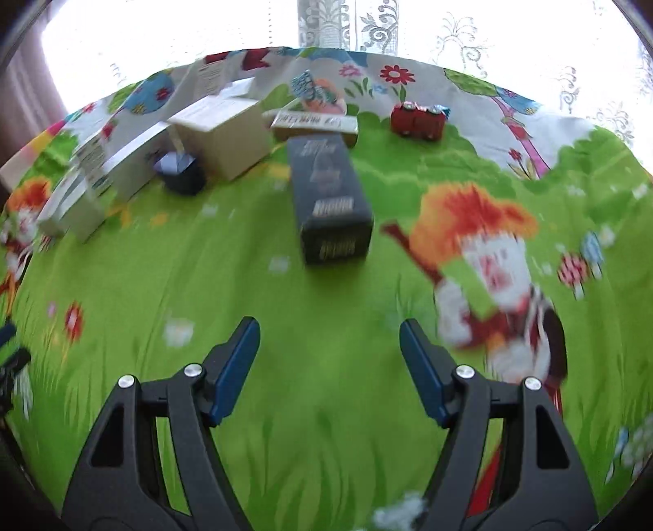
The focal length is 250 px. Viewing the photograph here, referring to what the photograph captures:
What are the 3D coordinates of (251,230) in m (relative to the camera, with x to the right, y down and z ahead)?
(-0.053, -0.017, 0.164)

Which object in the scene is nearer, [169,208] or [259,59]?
[169,208]

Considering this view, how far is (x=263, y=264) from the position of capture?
0.492 feet

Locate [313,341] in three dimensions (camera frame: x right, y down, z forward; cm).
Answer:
(-0.9, 4.5, 12.5)

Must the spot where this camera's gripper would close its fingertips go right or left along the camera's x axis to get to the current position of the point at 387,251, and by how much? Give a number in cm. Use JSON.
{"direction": "right", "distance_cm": 3.5}

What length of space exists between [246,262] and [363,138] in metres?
0.163

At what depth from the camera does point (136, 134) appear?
0.265m

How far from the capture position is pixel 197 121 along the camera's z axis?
163 millimetres

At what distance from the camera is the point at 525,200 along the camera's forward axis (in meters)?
0.179

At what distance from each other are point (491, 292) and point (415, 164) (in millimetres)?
128

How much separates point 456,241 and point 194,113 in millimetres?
240

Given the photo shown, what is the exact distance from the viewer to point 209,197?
7.20 inches

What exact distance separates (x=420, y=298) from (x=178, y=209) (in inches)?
7.64

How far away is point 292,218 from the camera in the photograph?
0.556 feet

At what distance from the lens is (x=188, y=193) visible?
0.185m

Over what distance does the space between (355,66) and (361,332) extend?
30.3 centimetres

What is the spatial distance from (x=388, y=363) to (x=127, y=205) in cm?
26.5

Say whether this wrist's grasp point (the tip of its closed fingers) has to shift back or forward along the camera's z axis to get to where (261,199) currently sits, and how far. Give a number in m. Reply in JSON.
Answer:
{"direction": "forward", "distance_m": 0.049}

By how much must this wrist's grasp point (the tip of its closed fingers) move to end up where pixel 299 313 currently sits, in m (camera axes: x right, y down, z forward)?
(-0.018, -0.005, 0.004)

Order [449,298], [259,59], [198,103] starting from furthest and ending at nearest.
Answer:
[259,59] → [198,103] → [449,298]

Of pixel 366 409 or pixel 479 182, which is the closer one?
pixel 366 409

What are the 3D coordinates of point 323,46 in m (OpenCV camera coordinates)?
(-0.010, -0.300, 0.270)

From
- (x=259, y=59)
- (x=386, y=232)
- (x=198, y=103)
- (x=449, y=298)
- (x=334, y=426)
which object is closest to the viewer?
(x=334, y=426)

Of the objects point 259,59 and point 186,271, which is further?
point 259,59

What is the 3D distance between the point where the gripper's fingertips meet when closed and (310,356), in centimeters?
2.1

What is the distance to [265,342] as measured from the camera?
12.4cm

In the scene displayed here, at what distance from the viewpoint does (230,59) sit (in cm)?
25.1
